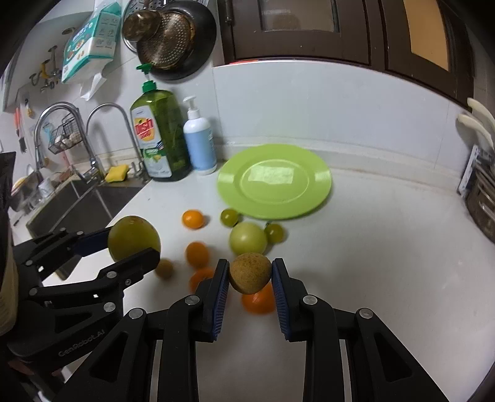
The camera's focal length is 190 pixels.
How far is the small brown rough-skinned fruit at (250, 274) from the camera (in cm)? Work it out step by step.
Actual size ≈ 2.5 cm
Edge pixels: (250, 252), (250, 294)
Apparent size = 294 − 252 = 42 px
Depth = focal length × actual size ÷ apparent size = 190 × 2.5 ÷ 42 = 11.3 cm
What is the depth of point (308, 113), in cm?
36.5
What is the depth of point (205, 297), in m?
0.08
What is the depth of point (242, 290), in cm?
10.6
